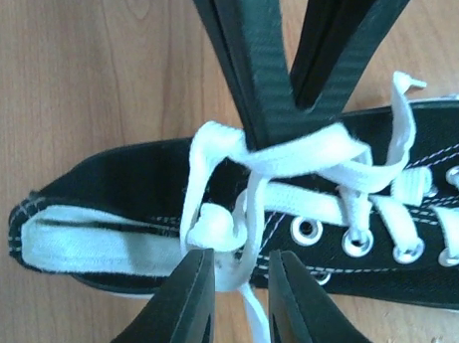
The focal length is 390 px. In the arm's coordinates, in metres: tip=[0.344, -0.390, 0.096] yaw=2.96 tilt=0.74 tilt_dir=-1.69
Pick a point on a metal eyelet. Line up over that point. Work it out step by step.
Metal eyelet: at (306, 229)
Going straight down, the gripper lands at: (244, 272)
Gap right in the picture ~ 0.019 m
Gap up in the picture ~ 0.013 m
Picture right, in the arm's axes = (cos(yaw), sin(yaw)) = (cos(2.96), sin(2.96)) = (-0.984, 0.181)
Picture up, in the arm's axes = (-sin(yaw), cos(yaw)) = (-0.181, -0.984)
Move = gap right * picture right + gap up * picture up = 0.019 * (-0.984, 0.181) + 0.013 * (-0.181, -0.984) = (-0.021, -0.009) m
New position = tip + move = (0.344, -0.390) + (-0.021, -0.009) = (0.323, -0.399) m
Length of the move = sqrt((-0.021)**2 + (-0.009)**2) = 0.023 m
Lined up already (within 0.02 m)? 0.023 >= 0.02, so no
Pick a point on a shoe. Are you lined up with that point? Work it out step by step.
Shoe: at (449, 226)
Going straight down, the gripper lands at: (244, 272)
Gap right in the picture ~ 0.065 m
Gap up in the picture ~ 0.013 m
Picture right, in the arm's axes = (cos(yaw), sin(yaw)) = (cos(2.96), sin(2.96)) = (-0.984, 0.181)
Picture up, in the arm's axes = (-sin(yaw), cos(yaw)) = (-0.181, -0.984)
Move = gap right * picture right + gap up * picture up = 0.065 * (-0.984, 0.181) + 0.013 * (-0.181, -0.984) = (-0.066, -0.001) m
New position = tip + move = (0.344, -0.390) + (-0.066, -0.001) = (0.278, -0.391) m
Length of the move = sqrt((-0.066)**2 + (-0.001)**2) = 0.066 m
Lined up (within 0.02 m)? 0.066 >= 0.02, so no
